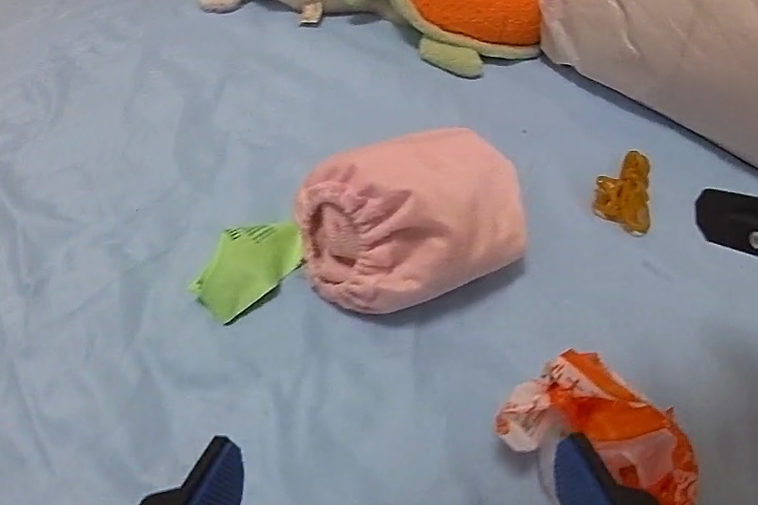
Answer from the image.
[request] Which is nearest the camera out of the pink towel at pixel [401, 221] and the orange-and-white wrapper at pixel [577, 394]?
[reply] the orange-and-white wrapper
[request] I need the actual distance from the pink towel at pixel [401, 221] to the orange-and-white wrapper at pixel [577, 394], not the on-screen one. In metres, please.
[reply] 0.111m
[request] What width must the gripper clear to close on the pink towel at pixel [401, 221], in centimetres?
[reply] 8.2cm
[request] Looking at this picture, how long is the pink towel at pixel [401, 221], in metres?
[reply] 0.121m
